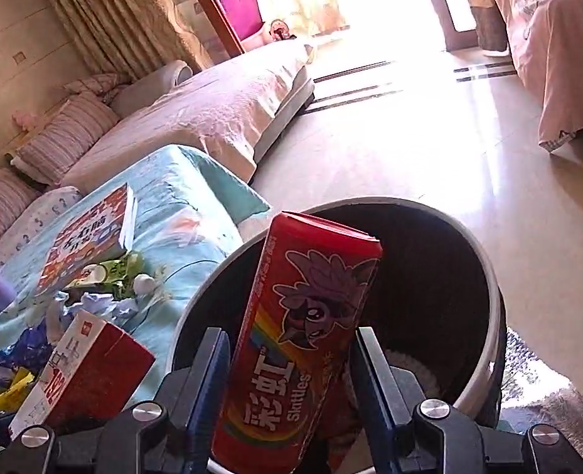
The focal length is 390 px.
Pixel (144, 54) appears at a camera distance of eight feet.
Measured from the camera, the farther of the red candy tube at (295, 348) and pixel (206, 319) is pixel (206, 319).
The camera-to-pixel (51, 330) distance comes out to one foot.
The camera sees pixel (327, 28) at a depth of eleven feet.
